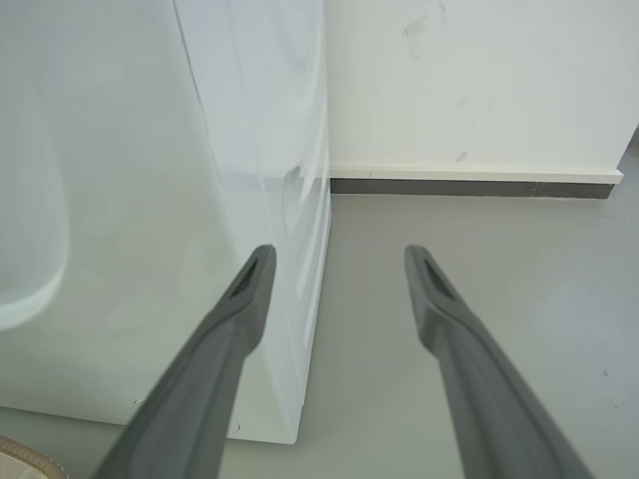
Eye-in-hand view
[request] Can you tell how far the dark baseboard at pixel (470, 188) is from the camera, in cm? Reply in plain English.
[reply] The depth is 79.4 centimetres.
[request] What distance is pixel (247, 104) from the camera at, in cm? Reply in plain English.
[reply] 19.3 centimetres.
[request] how much further back is pixel (449, 152) compared to pixel (222, 112)
Report lengths in cm. Reply in plain English.
[reply] By about 58.9 centimetres.
